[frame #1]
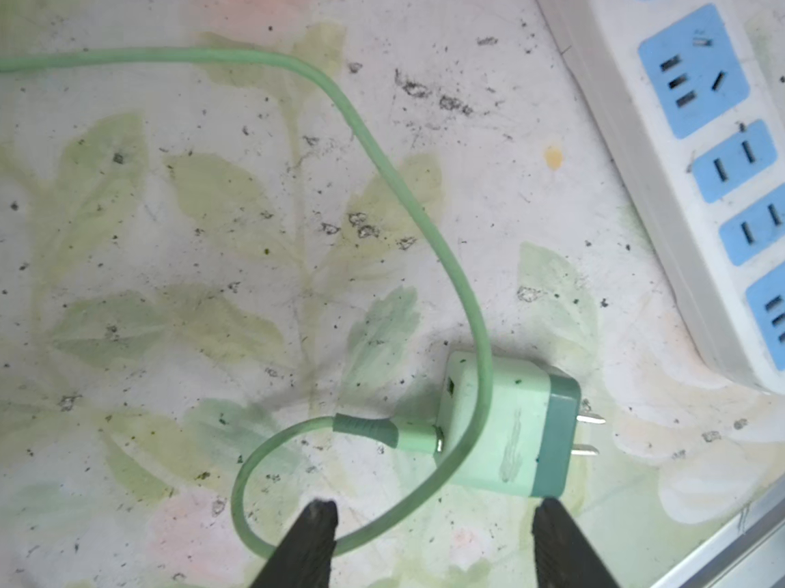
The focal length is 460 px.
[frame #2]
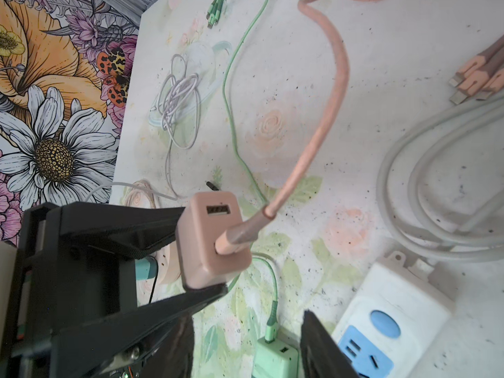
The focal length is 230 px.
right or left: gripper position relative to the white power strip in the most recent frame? left
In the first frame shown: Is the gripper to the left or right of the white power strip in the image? left
